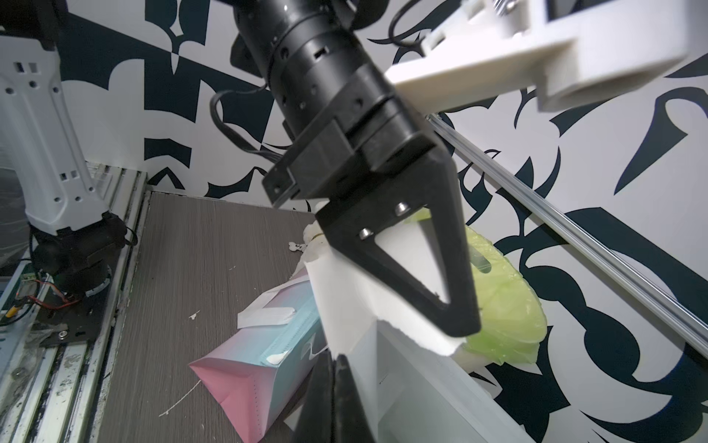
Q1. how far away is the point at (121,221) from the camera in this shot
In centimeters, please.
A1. 36.9

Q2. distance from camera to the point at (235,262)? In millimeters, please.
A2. 568

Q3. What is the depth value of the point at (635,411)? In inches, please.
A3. 16.5

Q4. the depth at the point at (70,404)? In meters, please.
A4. 0.316

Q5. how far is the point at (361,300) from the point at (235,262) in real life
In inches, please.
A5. 19.9

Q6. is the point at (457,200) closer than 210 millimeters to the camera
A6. yes

